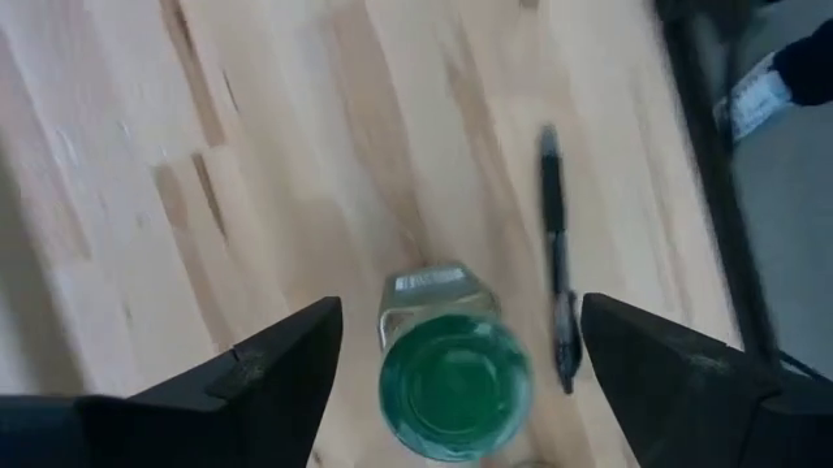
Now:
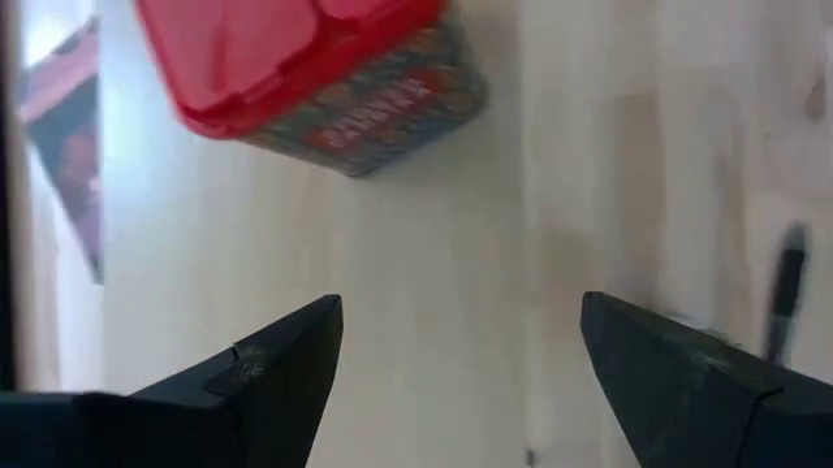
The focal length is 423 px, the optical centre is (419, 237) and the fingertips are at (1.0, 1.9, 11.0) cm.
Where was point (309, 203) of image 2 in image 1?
out of view
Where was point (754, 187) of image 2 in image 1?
[494, 94]
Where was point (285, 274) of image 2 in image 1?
out of view
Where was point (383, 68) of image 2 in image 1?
out of view
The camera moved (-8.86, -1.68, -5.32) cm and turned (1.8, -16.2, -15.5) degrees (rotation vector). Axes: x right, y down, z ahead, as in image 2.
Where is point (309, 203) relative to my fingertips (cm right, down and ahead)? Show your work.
Match in image 1: out of view, so can't triangulate
Depth ≈ 17.1 cm
Right of the camera = (x - centre x) * depth / focal length = (309 - 419) * 17.1 / 423 = -4.4 cm
Down from the camera = (y - centre y) * depth / focal length = (203 - 237) * 17.1 / 423 = -1.4 cm
From the fingertips = (right, down, depth) - fingertips = (-4.4, -1.4, 17.1) - (1.0, 1.9, 11.0) = (-5.4, -3.3, 6.1) cm
Would closing now pinch that exact spot? no
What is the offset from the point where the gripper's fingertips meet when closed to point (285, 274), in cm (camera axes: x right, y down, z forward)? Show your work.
Match in image 1: out of view, so can't triangulate
Depth ≈ 17.3 cm
Right of the camera = (x - centre x) * depth / focal length = (285 - 419) * 17.3 / 423 = -5.5 cm
Down from the camera = (y - centre y) * depth / focal length = (274 - 237) * 17.3 / 423 = 1.5 cm
From the fingertips = (right, down, depth) - fingertips = (-5.5, 1.5, 17.3) - (1.0, 1.9, 11.0) = (-6.5, -0.4, 6.3) cm
Would closing now pinch that exact spot? no
